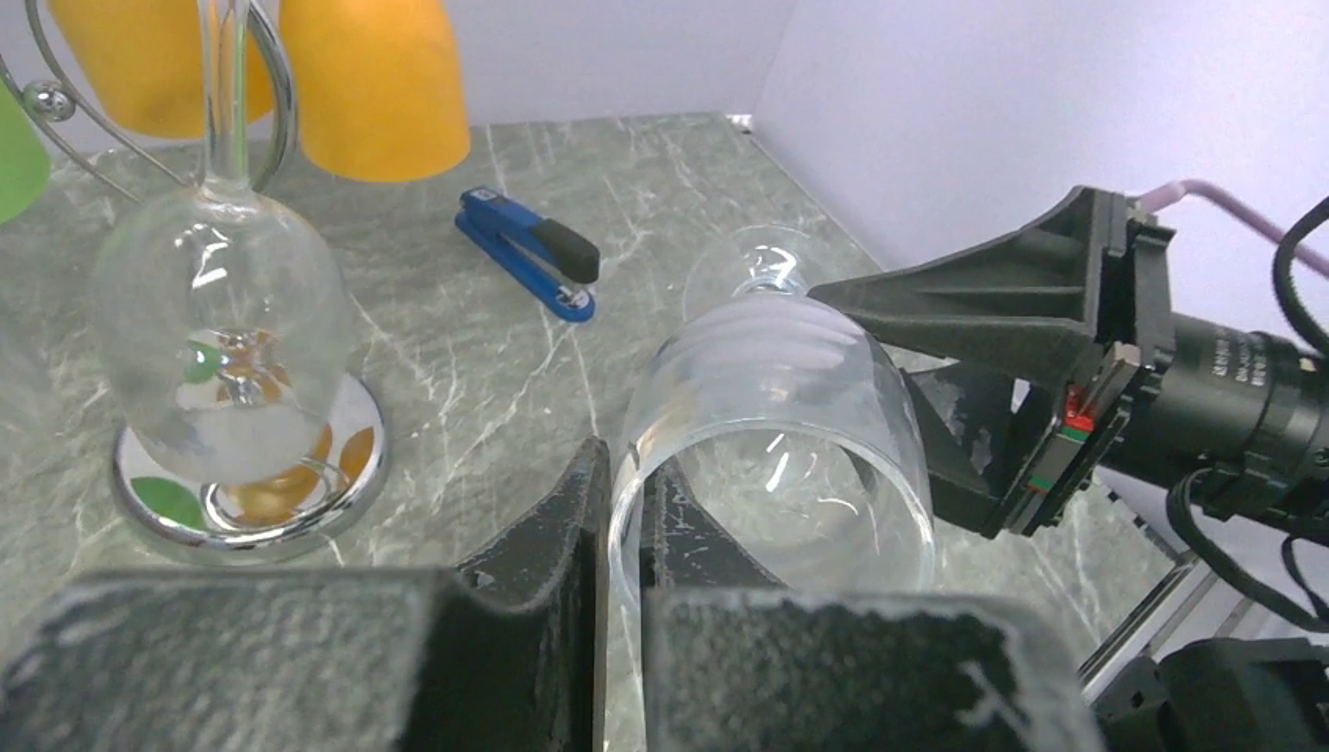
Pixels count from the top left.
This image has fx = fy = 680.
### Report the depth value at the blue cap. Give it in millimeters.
No blue cap in view, so I can't say.

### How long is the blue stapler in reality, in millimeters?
135 mm

